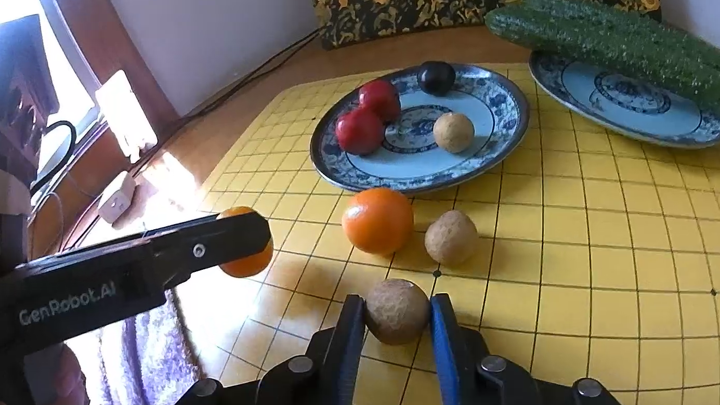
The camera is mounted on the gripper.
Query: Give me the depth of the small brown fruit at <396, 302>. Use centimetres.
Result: 11.0 cm.
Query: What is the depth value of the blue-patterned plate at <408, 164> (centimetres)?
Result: 19.0 cm.
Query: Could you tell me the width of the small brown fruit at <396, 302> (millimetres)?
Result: Looks like 23 mm.
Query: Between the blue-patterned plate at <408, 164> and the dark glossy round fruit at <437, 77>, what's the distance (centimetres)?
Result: Just about 8.1 cm.
